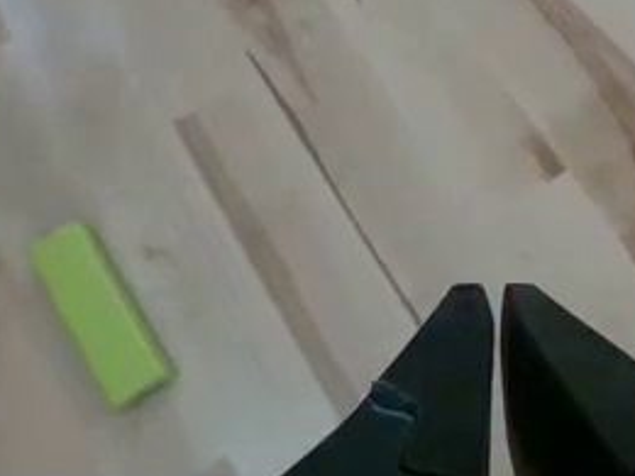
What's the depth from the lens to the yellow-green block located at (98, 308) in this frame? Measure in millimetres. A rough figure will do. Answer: 309 mm
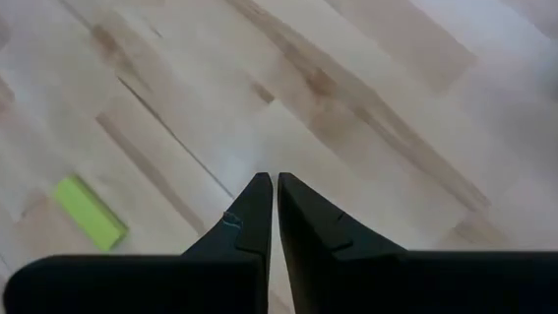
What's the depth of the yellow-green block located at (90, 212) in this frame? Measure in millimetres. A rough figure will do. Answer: 285 mm
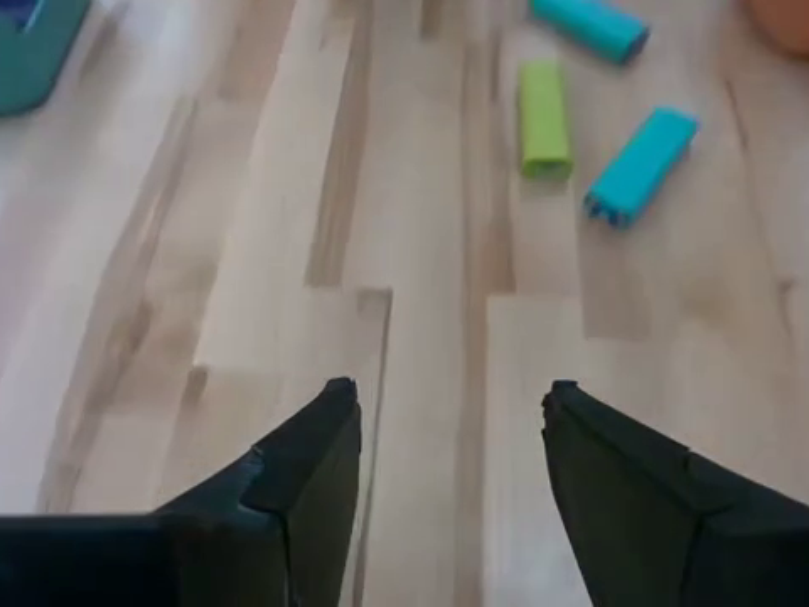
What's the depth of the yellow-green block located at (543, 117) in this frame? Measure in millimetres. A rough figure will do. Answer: 290 mm
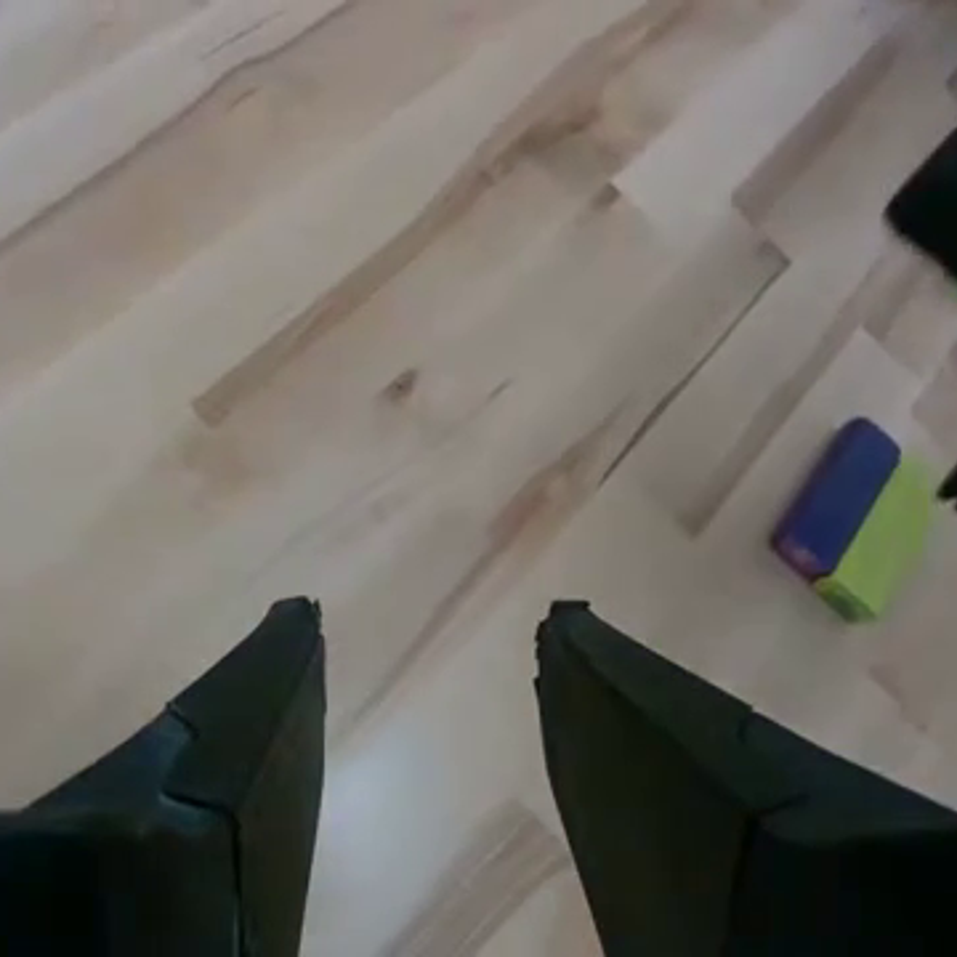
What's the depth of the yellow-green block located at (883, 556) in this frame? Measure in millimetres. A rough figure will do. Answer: 353 mm
